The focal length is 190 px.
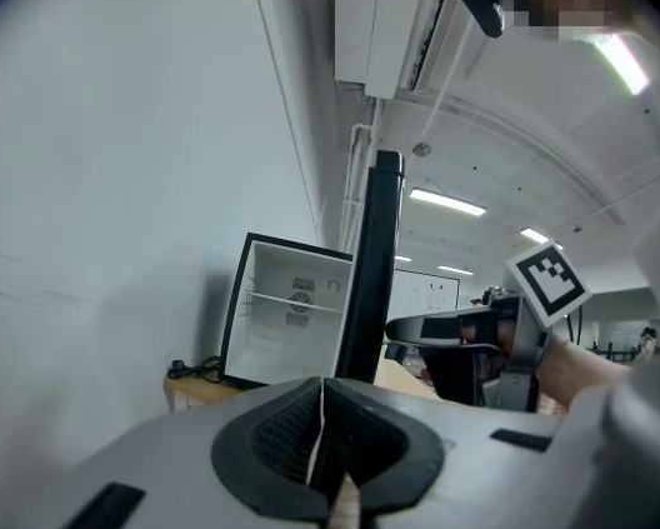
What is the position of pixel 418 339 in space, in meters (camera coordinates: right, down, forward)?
(0.081, 0.067, 0.156)

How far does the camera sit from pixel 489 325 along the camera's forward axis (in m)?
0.13

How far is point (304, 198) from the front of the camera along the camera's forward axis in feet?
6.19

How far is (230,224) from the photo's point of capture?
732 millimetres

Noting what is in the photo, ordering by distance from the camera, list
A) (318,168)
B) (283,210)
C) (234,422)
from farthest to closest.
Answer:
(318,168)
(283,210)
(234,422)

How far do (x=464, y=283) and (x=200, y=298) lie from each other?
6.84 metres

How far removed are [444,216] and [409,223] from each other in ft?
3.26

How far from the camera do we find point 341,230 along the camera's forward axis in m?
4.30

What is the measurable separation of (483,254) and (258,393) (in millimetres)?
7406

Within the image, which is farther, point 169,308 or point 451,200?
point 451,200

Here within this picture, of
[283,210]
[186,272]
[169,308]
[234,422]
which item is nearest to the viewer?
[234,422]

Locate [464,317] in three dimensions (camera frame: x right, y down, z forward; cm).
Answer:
(11.7, 4.3, 14.1)

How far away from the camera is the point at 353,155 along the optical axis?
2.09m

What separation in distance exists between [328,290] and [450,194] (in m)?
4.19

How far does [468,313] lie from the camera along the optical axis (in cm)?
14.0

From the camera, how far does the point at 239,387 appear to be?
48.8 cm

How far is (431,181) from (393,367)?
3.60 meters

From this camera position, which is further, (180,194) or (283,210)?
(283,210)

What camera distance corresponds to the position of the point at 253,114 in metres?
0.70

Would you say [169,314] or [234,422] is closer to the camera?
[234,422]

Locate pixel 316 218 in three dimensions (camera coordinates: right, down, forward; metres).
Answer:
(-0.190, -0.685, 2.759)

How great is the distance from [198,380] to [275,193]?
3.555 ft

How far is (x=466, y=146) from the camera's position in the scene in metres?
2.36
